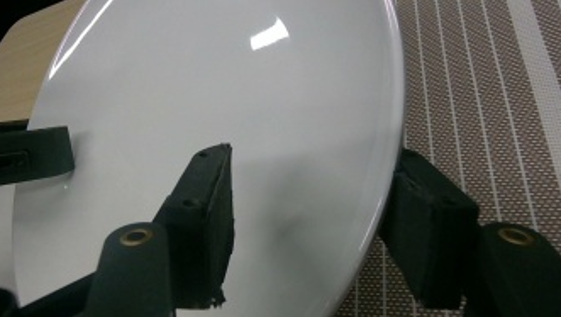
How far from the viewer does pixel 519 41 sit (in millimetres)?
203

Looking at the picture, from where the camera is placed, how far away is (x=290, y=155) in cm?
10.2

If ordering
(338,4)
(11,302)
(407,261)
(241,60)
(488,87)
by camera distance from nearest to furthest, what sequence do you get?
1. (11,302)
2. (407,261)
3. (338,4)
4. (241,60)
5. (488,87)

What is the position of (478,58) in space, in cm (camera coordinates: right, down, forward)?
(11.2, -5.7, 20.9)

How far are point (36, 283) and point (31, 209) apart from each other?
40 mm

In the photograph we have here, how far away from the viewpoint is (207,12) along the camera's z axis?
0.157 m

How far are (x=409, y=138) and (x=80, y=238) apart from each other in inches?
6.81

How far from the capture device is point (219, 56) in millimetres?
148

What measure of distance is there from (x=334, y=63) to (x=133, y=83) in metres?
0.125

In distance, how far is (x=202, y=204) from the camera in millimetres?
69

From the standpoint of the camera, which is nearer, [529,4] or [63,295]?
[63,295]

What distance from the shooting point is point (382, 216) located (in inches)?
3.11

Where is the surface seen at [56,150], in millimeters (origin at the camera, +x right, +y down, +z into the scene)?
(-108, -4, 174)

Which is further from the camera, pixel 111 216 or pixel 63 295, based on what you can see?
pixel 111 216

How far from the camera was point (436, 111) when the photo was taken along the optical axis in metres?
0.204

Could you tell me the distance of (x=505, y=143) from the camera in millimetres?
180

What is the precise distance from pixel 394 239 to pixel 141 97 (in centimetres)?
14.4

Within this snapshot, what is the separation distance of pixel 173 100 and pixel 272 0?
0.068m

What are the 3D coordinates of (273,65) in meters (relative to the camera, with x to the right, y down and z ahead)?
(-0.002, -0.031, 0.120)

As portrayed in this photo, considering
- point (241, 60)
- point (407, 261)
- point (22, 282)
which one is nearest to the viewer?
point (407, 261)

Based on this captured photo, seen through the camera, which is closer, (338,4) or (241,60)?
(338,4)

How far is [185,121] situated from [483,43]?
0.573 ft

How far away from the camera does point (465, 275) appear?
0.233 ft
